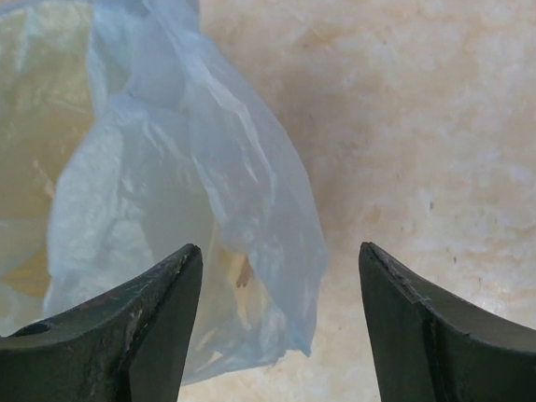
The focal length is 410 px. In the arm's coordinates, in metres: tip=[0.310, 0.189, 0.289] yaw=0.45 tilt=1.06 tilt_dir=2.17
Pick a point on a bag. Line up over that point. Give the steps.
Bag: pixel (259, 211)
Where the gripper would land: (314, 254)
Gap right in the image: about -0.020 m
Gap up in the image: about 0.020 m
Image right, in the arm's axes = (cos(yaw), sin(yaw)) = (cos(0.45), sin(0.45)) = (0.900, 0.435)
Image up, in the arm's axes = (-sin(yaw), cos(yaw)) = (-0.435, 0.900)
Move = gap right * image right + gap up * image up = -0.020 * (0.900, 0.435) + 0.020 * (-0.435, 0.900) = (-0.027, 0.009) m
Goal = tip + move = (0.310, 0.189) + (-0.027, 0.009) = (0.283, 0.198) m
Distance to move = sqrt((-0.027)^2 + 0.009^2) = 0.028 m
Lined up already (within 0.02 m)? 0.028 >= 0.02, so no
